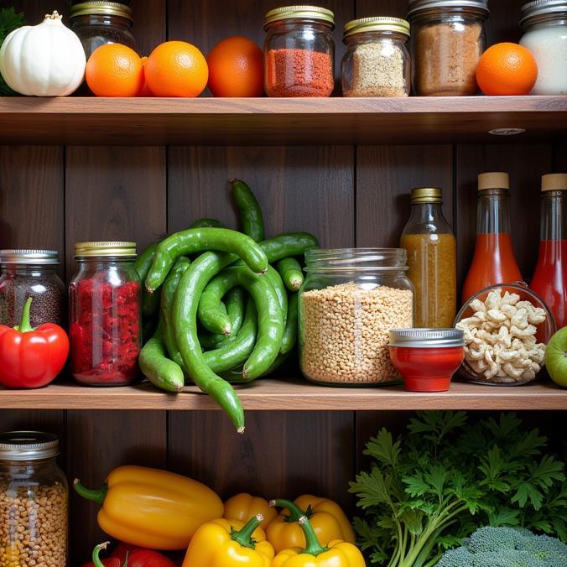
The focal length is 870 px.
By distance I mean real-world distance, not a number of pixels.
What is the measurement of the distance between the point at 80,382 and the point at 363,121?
0.57m

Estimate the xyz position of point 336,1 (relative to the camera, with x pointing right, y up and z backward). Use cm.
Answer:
(9, 48, -154)

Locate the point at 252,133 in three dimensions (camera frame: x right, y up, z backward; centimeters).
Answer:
(-5, 24, -141)

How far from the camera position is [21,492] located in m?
1.31

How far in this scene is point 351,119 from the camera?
129 cm

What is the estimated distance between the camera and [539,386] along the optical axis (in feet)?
4.30

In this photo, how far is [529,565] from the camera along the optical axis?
120 cm

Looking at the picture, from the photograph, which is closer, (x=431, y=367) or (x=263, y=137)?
(x=431, y=367)

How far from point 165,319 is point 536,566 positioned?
25.3 inches

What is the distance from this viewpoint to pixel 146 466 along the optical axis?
59.4 inches

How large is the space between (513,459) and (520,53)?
61 cm

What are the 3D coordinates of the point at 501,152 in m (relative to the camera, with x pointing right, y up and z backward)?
(0.38, 0.23, -1.55)

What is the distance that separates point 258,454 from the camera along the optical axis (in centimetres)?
153

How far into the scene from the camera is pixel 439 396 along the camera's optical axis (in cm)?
122

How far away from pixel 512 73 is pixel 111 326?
0.68 m

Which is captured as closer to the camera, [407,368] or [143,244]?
[407,368]

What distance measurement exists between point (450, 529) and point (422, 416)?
0.19 m

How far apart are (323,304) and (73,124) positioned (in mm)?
462

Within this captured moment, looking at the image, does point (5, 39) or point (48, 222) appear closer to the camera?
point (5, 39)

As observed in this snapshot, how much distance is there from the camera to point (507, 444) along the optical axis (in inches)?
55.7

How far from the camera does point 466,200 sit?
155cm
